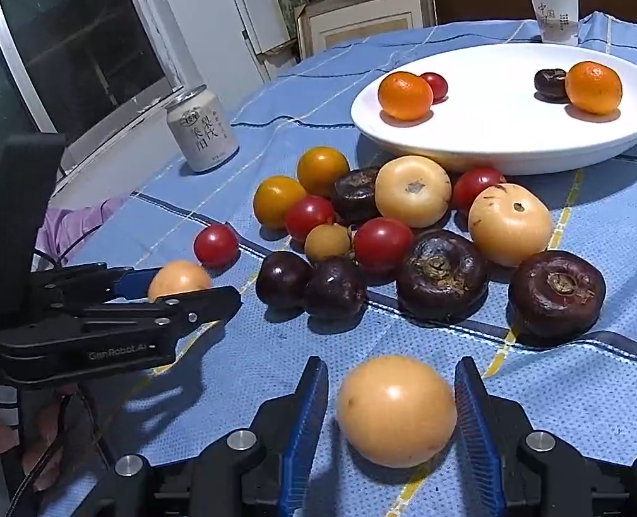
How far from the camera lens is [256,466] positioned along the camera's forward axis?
7.4cm

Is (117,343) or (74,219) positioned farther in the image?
(74,219)

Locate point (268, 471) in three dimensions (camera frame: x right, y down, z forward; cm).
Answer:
(-1.2, 4.4, 7.3)

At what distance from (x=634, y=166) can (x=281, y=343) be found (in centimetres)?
24.5

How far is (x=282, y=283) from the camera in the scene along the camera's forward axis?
195 millimetres

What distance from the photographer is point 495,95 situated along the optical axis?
30.5 centimetres

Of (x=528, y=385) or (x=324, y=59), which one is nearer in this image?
(x=528, y=385)

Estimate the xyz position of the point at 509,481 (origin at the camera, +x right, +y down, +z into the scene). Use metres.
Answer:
(0.036, 0.044, 0.060)

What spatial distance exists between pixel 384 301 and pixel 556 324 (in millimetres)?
85

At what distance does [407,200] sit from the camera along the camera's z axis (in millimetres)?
205

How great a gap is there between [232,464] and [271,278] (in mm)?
129

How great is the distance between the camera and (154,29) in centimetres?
121.7

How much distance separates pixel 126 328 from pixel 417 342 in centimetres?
12.6

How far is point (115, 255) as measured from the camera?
1.208ft

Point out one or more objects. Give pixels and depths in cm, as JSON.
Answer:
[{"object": "smaller tan fruit", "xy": [396, 411], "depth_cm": 10.4}]

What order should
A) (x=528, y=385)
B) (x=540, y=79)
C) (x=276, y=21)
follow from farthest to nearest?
(x=276, y=21)
(x=540, y=79)
(x=528, y=385)

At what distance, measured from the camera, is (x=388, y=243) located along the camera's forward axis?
189mm

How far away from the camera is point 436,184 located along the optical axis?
201mm
